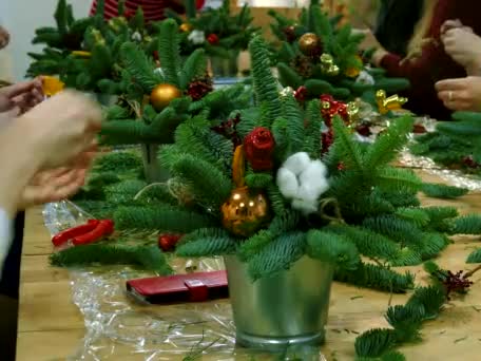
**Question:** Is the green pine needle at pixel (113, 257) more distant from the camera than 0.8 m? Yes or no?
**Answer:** yes

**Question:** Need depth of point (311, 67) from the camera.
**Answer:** Point (311, 67) appears at a camera distance of 3.04 m.

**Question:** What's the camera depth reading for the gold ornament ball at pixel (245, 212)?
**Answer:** The gold ornament ball at pixel (245, 212) lies at roughly 1.64 m from the camera.

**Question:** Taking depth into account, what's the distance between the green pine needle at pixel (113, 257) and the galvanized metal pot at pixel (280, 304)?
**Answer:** The straight-line distance between the green pine needle at pixel (113, 257) and the galvanized metal pot at pixel (280, 304) is 0.45 m.

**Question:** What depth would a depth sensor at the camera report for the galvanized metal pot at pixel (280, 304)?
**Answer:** From where the picture was taken, the galvanized metal pot at pixel (280, 304) is about 1.68 m away.

